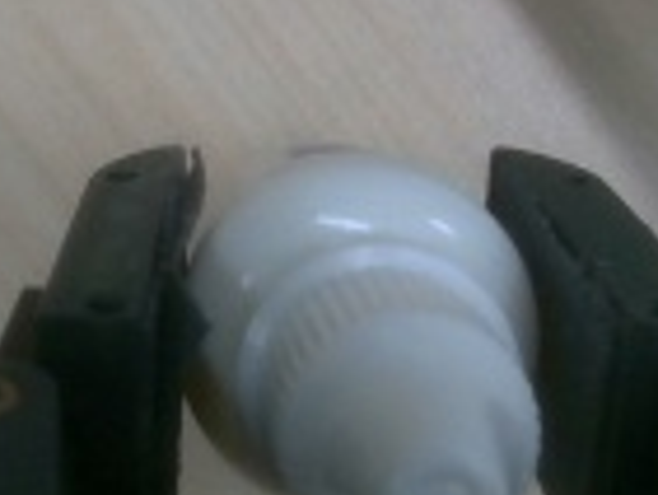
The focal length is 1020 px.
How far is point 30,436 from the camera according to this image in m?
0.066

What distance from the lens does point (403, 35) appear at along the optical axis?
0.142 metres

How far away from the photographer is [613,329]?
0.077 meters

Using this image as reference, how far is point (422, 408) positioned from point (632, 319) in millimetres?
18

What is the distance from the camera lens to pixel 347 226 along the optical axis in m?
0.084

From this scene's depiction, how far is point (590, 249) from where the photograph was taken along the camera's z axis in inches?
3.42

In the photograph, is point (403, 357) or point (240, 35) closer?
point (403, 357)

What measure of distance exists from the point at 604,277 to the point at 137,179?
4.6 centimetres

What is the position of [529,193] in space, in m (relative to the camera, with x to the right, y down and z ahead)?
(0.019, -0.005, 0.097)

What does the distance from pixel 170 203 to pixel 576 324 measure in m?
0.038

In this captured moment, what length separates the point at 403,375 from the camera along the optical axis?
71 millimetres

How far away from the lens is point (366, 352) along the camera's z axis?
7.3 cm

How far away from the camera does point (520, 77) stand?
14.5cm

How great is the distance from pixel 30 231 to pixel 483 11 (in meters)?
0.070

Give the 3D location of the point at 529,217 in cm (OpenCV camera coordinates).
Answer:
(1.8, -0.3, 9.5)

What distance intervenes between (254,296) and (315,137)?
0.207ft

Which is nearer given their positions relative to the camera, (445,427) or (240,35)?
(445,427)

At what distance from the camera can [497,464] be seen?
0.229ft

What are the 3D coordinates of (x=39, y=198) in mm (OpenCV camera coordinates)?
(-40, -7, 138)

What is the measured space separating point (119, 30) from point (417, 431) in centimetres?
8.7
